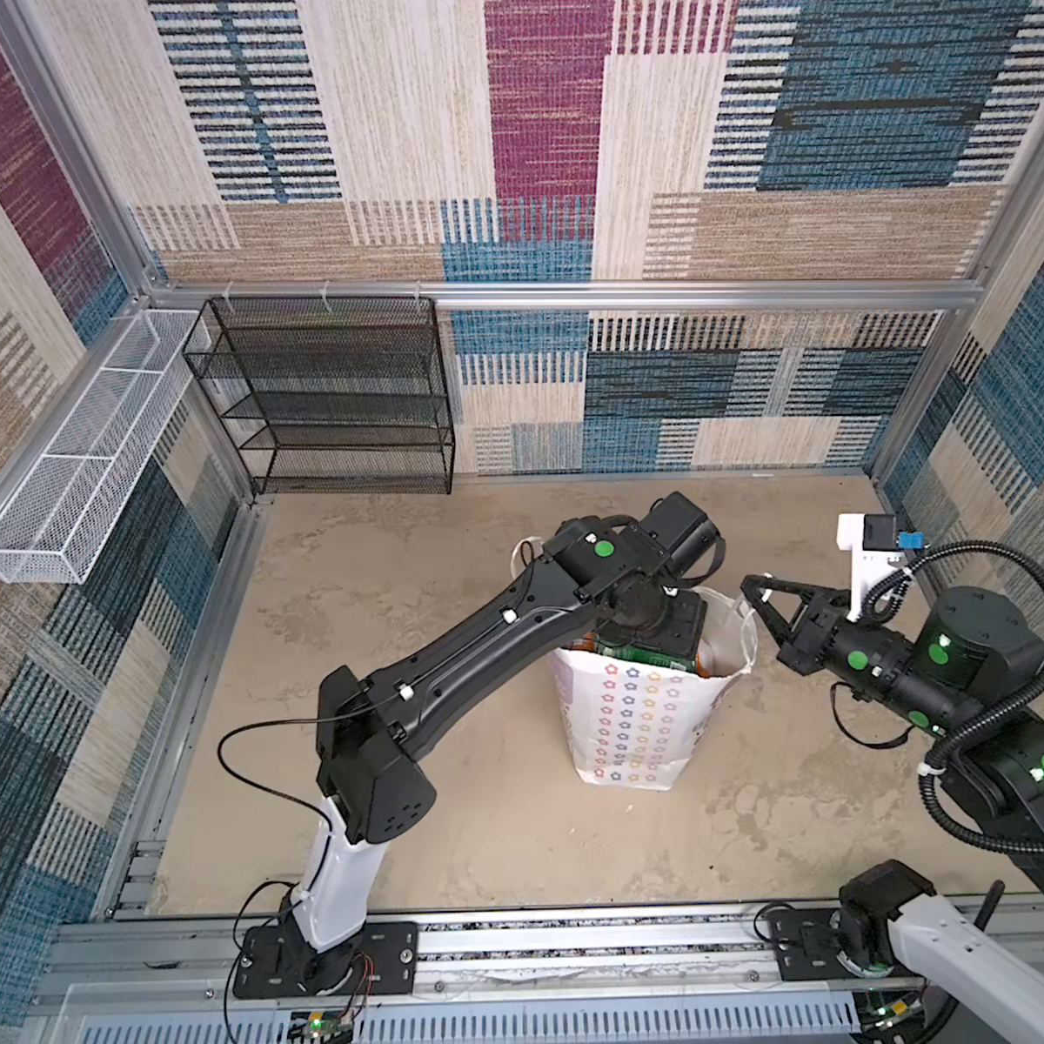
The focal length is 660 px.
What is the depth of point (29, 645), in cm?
73.3
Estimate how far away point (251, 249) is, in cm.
92.2
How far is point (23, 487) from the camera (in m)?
0.687
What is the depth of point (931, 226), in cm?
93.4
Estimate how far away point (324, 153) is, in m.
0.828
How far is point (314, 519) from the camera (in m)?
1.177
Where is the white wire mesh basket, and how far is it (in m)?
(54, 528), 0.712 m
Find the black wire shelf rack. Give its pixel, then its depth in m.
(316, 394), 1.126 m
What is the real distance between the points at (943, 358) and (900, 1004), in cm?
92.0
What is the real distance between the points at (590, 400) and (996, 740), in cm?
82.6
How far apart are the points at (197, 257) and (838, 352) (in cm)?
99.9
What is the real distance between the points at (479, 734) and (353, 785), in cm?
44.9
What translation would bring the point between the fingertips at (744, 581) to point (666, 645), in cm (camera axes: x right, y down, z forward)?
-6.8, 6.7, 3.2
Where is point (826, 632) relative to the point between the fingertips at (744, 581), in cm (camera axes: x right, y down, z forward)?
3.7, 3.5, -9.9
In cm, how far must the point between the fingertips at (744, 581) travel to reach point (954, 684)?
20.0
